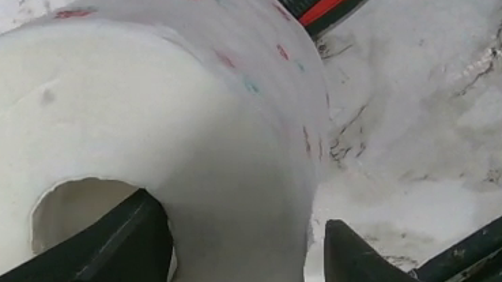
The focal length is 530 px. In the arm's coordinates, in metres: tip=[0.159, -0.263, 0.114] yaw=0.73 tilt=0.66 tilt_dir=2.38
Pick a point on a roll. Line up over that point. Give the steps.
Roll: pixel (173, 85)
Spot straight below the gripper: (240, 233)
Error right in the image: about -0.012 m
Error up in the image: about 0.043 m
Image right, in the arm's axes = (cos(yaw), sin(yaw)) = (cos(0.73), sin(0.73)) = (0.745, 0.667)
Image up, in the arm's axes = (-sin(yaw), cos(yaw)) = (-0.667, 0.745)
Move = error right * image right + error up * image up = -0.012 * (0.745, 0.667) + 0.043 * (-0.667, 0.745) = (-0.038, 0.024) m
Target = tip + move = (0.159, -0.263) + (-0.038, 0.024) = (0.121, -0.239) m
Distance to move = sqrt((-0.038)^2 + 0.024^2) = 0.045 m
Lined up before moving (within 0.02 m)? 0.045 >= 0.02, so no
